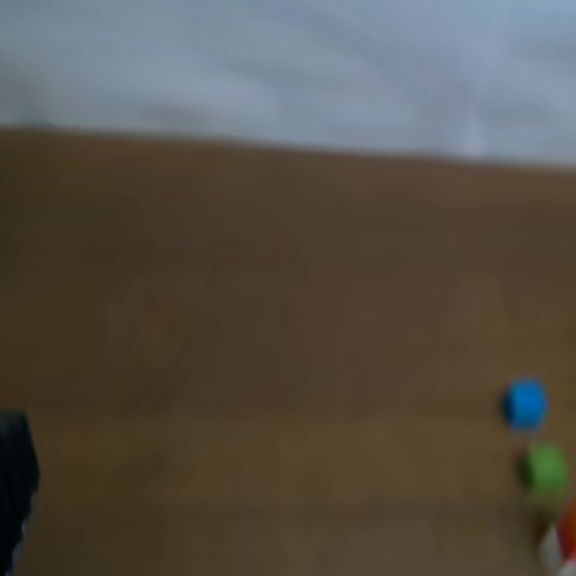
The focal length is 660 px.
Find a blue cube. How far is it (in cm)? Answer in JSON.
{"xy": [524, 404], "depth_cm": 57.9}
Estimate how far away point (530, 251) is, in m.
0.76
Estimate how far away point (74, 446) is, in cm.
50.6
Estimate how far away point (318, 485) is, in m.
0.51
